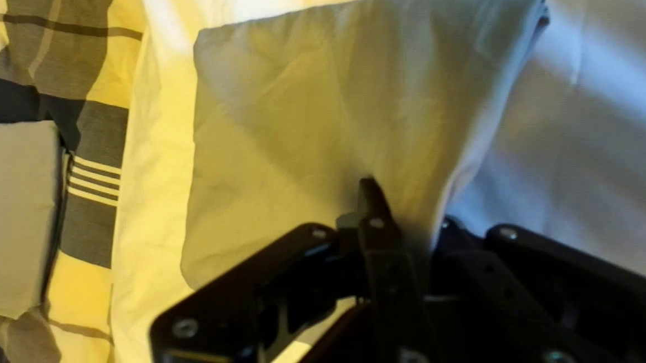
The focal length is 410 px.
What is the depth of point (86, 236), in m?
0.407
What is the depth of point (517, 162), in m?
0.203
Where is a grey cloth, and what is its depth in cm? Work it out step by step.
Position in the image: (5, 155)
Edge pixels: (5, 124), (5, 316)
Span in pixels = 316 - 124 = 192 px
Actual span ≈ 20.5 cm
Distance from the camera = focal length · actual span / span in pixels = 410 · 20.5 / 192 = 43.8 cm
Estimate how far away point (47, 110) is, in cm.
44.5
